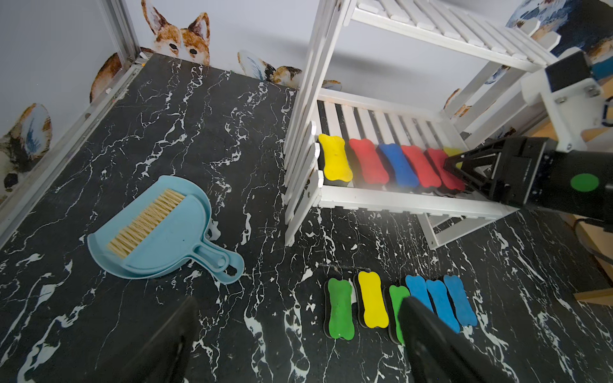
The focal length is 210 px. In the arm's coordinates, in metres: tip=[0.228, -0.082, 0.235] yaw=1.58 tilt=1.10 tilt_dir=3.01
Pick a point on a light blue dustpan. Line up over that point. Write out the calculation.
Light blue dustpan: pixel (175, 244)
Spot straight below the gripper: (254, 334)
Offset right in the image ≈ -0.118 m
Offset up in the image ≈ 0.096 m
Image right, in the arm's axes = (cos(yaw), sin(yaw)) = (cos(1.58), sin(1.58)) = (-0.009, 1.000)
Image up, in the arm's axes = (-sin(yaw), cos(yaw)) = (-1.000, -0.009)
Move = offset right * image right + offset up * image up = -0.118 * (-0.009, 1.000) + 0.096 * (-1.000, -0.009) = (-0.095, -0.119) m
New position = tip + move = (0.228, -0.082) + (-0.095, -0.119) = (0.133, -0.201) m
Length of the move = sqrt((-0.095)^2 + (-0.119)^2) = 0.152 m
Lined up already (within 0.02 m)? 0.152 >= 0.02, so no
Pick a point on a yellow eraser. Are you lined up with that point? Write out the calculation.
Yellow eraser: pixel (337, 170)
Spot straight below the gripper: (254, 334)
Offset right in the image ≈ 0.067 m
Offset up in the image ≈ 0.147 m
Image right, in the arm's axes = (cos(yaw), sin(yaw)) = (cos(1.58), sin(1.58)) = (-0.009, 1.000)
Image up, in the arm's axes = (-sin(yaw), cos(yaw)) = (-1.000, -0.009)
Move = offset right * image right + offset up * image up = 0.067 * (-0.009, 1.000) + 0.147 * (-1.000, -0.009) = (-0.148, 0.066) m
New position = tip + move = (0.228, -0.082) + (-0.148, 0.066) = (0.080, -0.016) m
Length of the move = sqrt((-0.148)^2 + 0.066^2) = 0.162 m
Lined up (within 0.02 m)? 0.162 >= 0.02, so no
